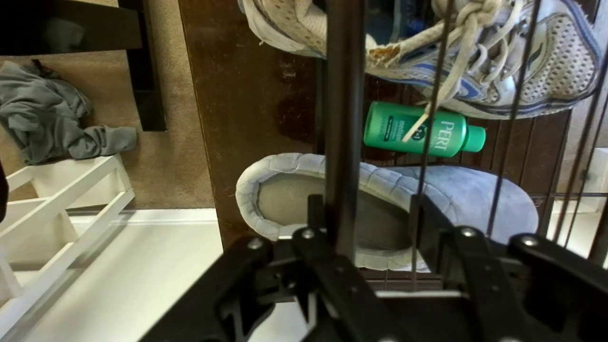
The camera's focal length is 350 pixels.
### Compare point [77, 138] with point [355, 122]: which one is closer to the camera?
point [355, 122]

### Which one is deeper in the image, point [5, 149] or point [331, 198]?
point [5, 149]

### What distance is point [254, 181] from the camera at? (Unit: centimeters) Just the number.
28.5

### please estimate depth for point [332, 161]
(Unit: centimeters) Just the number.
14.1

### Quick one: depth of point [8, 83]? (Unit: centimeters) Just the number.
112.6

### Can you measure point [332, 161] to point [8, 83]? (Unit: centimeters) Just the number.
141.4

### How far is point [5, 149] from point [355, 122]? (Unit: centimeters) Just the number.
159.9

